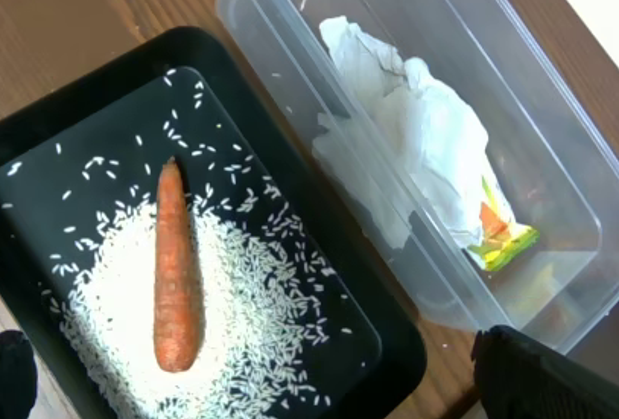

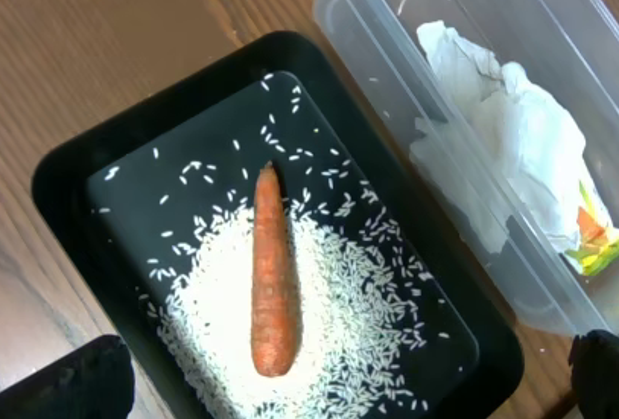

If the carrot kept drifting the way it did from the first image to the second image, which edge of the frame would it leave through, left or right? right
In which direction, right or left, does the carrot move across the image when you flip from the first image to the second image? right
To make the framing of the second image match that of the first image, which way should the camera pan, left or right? right
